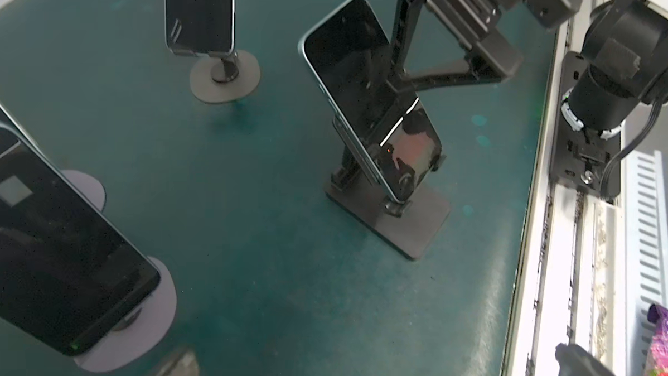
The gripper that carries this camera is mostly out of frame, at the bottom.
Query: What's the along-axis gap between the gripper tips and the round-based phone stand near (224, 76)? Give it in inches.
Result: 14.8in
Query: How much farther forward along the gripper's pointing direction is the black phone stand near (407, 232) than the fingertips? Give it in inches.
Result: 8.8in
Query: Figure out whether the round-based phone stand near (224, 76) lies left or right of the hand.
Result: Left
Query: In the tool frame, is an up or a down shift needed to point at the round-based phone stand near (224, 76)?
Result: Down
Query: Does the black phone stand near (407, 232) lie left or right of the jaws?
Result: Right
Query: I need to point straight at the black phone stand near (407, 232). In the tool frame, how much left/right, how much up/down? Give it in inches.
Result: 1.1in to the right; 5.2in down
